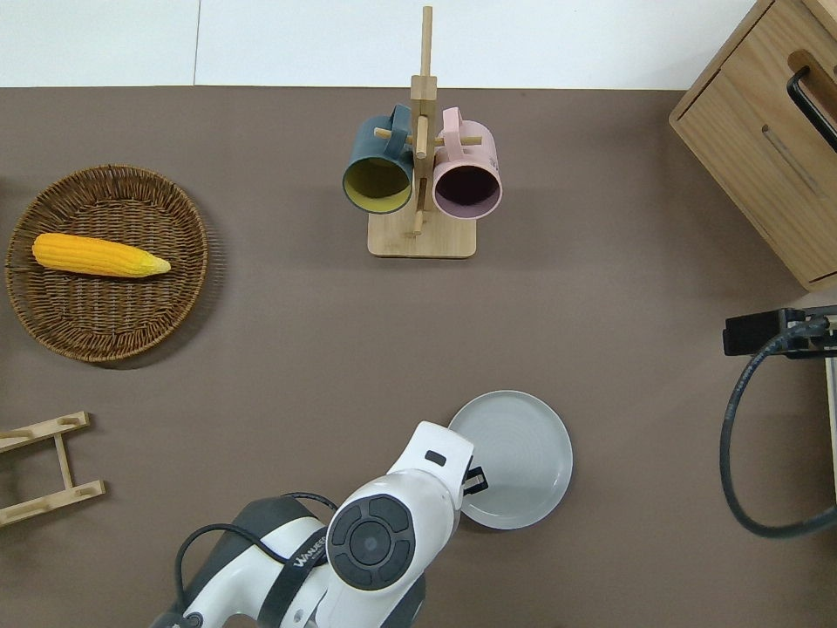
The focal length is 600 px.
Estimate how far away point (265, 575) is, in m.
0.507
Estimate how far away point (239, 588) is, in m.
0.502
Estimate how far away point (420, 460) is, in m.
0.613
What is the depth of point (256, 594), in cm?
50.7
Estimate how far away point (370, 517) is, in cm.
47.1
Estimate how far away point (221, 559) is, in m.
0.505
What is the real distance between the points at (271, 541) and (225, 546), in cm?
3.8
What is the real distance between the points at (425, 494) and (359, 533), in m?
0.074
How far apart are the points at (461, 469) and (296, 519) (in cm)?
16.6
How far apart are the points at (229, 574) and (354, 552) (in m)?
0.118
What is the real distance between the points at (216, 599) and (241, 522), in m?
0.066
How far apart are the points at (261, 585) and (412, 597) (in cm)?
12.7
